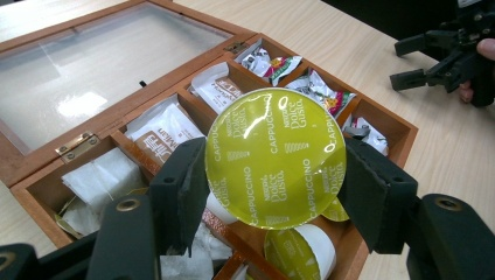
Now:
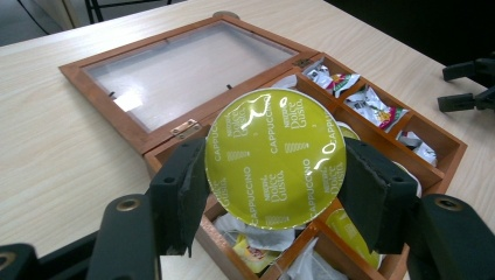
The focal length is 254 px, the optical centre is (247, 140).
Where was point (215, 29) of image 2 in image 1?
[139, 13]
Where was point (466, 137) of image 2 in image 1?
[419, 116]
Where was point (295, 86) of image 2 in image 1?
[228, 77]
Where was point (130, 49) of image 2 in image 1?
[22, 43]
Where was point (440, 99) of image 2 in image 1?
[393, 77]
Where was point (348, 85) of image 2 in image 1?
[289, 70]
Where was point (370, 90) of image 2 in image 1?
[314, 74]
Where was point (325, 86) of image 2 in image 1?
[262, 74]
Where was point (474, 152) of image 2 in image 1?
[427, 131]
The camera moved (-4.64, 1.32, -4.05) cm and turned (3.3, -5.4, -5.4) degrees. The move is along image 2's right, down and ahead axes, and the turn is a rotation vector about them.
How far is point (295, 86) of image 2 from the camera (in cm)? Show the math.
In image 1: (228, 77)
Lens distortion: small
Corrected for the turn = (228, 77) rotated by (-3.3, 5.4, 5.4) degrees = (257, 92)
Shift in x = 257 - 295 = -38 px
Pixels from centre = 257 - 247 = 10 px
Depth = (focal length × move right - pixels from centre × move ahead) / shift = (254 × (-4.64) - 10 × (-4.05)) / (-38) = (-1178.56 - (-40.5)) / (-38) = -1138.06 / (-38) = 29.9 cm
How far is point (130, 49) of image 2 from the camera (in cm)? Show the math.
In image 1: (22, 43)
Lens distortion: small
Corrected for the turn = (22, 43) rotated by (-3.3, 5.4, 5.4) degrees = (74, 48)
Shift in x = 74 - 130 = -56 px
Pixels from centre = 74 - 247 = -173 px
Depth = (focal length × move right - pixels from centre × move ahead) / shift = (254 × (-4.64) - (-173) × (-4.05)) / (-56) = (-1178.56 - 700.65) / (-56) = -1879.21 / (-56) = 33.6 cm
